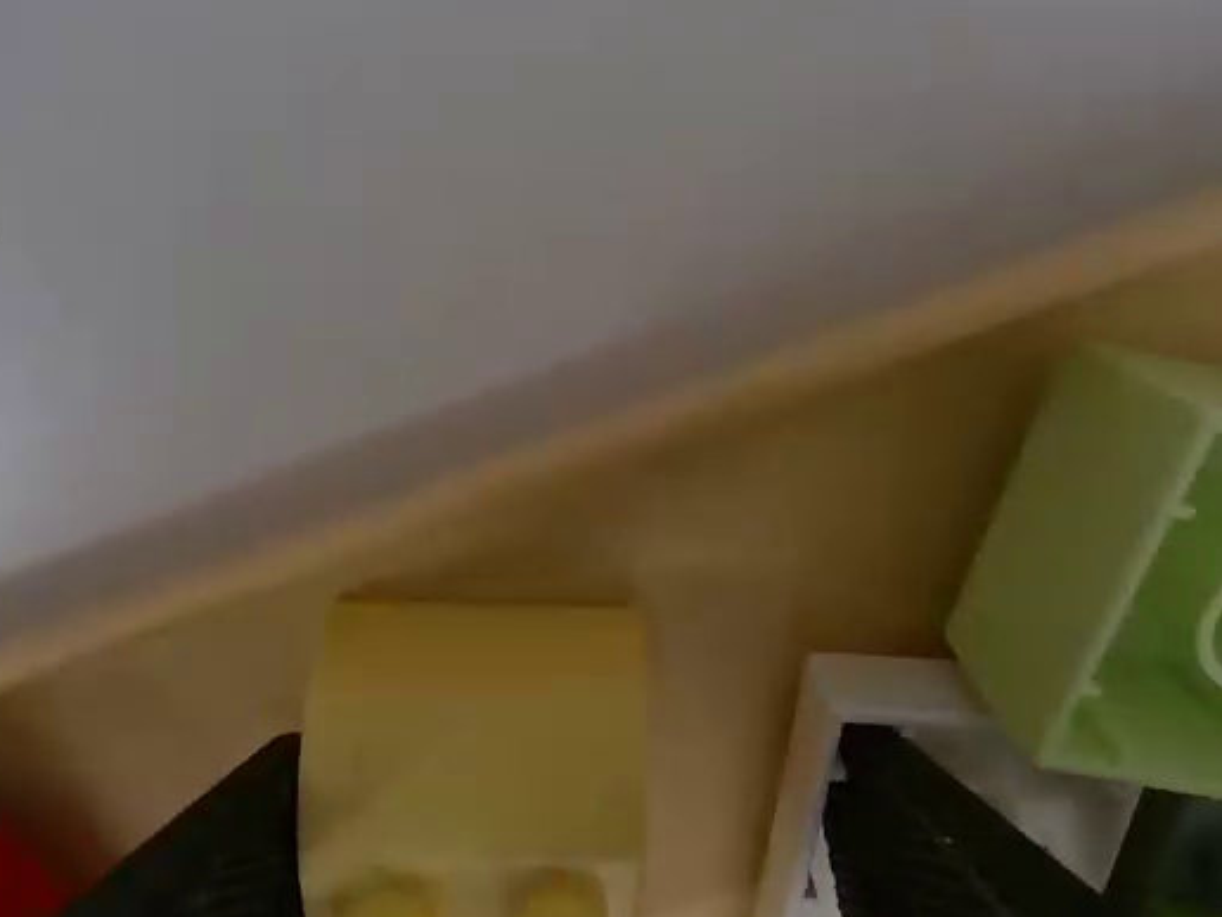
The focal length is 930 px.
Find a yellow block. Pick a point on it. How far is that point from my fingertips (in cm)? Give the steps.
Where the fingertips would meet: pixel (576, 778), depth ≈ 9.5 cm
Yellow block: pixel (477, 754), depth ≈ 7.3 cm
Ahead = object depth - fingertip depth = 7.3 - 9.5 = -2.2 cm
Right of the fingertips ≈ -0.8 cm
Down from the fingertips ≈ -1.0 cm
Distance = sqrt(ahead^2 + right^2 + down^2) = sqrt((-2.2)^2 + (-0.8)^2 + (-1.0)^2) = 2.5 cm
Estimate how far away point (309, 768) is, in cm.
7.4
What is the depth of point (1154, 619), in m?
0.08
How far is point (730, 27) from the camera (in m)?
0.08
